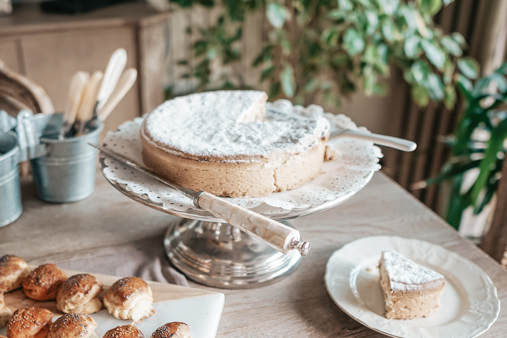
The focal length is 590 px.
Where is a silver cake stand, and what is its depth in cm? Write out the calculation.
Location: (227, 246)
Endpoints: (107, 180), (310, 253)
Size in the image = sqrt((310 - 107)^2 + (253 - 180)^2) = 216 px
True size ≈ 25.5 cm
Depth = focal length * true size / size in the image = 590 * 25.5 / 216 = 69.7 cm
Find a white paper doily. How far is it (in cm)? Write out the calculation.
Location: (299, 197)
Endpoints: (103, 171), (379, 167)
Size in the image = sqrt((379 - 103)^2 + (171 - 167)^2) = 276 px
True size ≈ 32.3 cm
Depth = focal length * true size / size in the image = 590 * 32.3 / 276 = 69.0 cm
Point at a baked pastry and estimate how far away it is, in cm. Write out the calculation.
Location: (232, 144)
Endpoints: (140, 134), (323, 152)
Size in the image = sqrt((323 - 140)^2 + (152 - 134)^2) = 184 px
True size ≈ 21.6 cm
Depth = focal length * true size / size in the image = 590 * 21.6 / 184 = 69.3 cm
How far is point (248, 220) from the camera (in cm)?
56.2
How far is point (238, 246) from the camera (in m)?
0.70
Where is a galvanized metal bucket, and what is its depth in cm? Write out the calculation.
Location: (66, 168)
Endpoints: (45, 200), (99, 122)
Size in the image = sqrt((99 - 45)^2 + (200 - 122)^2) = 95 px
True size ≈ 12.7 cm
Depth = focal length * true size / size in the image = 590 * 12.7 / 95 = 78.9 cm
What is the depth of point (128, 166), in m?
0.70
